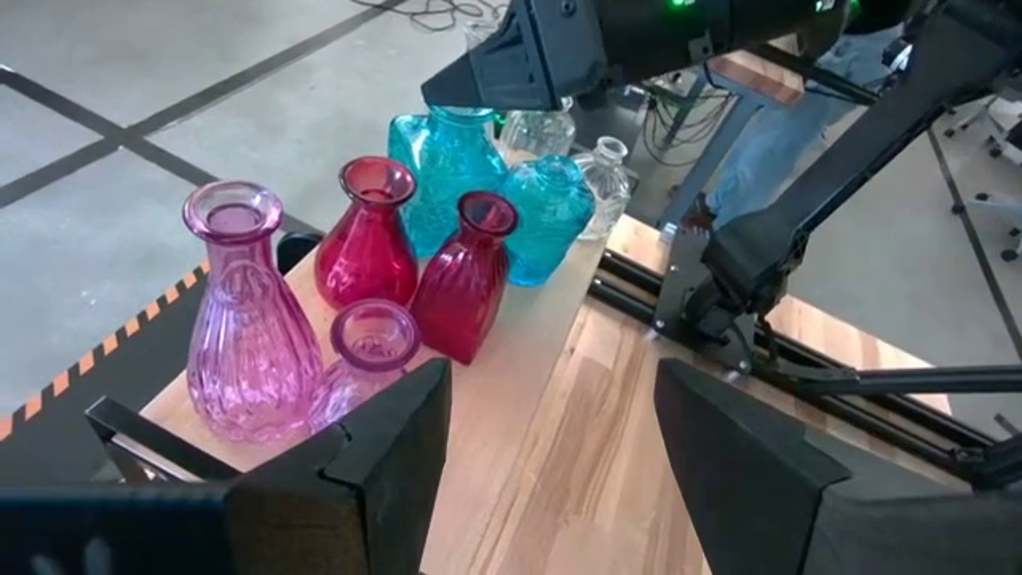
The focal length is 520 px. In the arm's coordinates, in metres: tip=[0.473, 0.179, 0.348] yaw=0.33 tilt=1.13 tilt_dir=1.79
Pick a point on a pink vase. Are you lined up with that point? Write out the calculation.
Pink vase: at (240, 320)
Spot straight below the gripper: below the image
Gap right in the image ≈ -0.110 m
Gap up in the image ≈ 0.089 m
Image right, in the arm's axes = (cos(yaw), sin(yaw)) = (cos(0.33), sin(0.33)) = (0.946, 0.324)
Image up, in the arm's axes = (-sin(yaw), cos(yaw)) = (-0.324, 0.946)
Move = gap right × image right + gap up × image up = -0.110 × (0.946, 0.324) + 0.089 × (-0.324, 0.946) = (-0.133, 0.049) m
Target = tip + move = (0.473, 0.179) + (-0.133, 0.049) = (0.340, 0.228) m
Length of the move = √((-0.133)² + 0.049²) = 0.142 m
Lined up (within 0.02 m)? 0.142 ≥ 0.02, so no
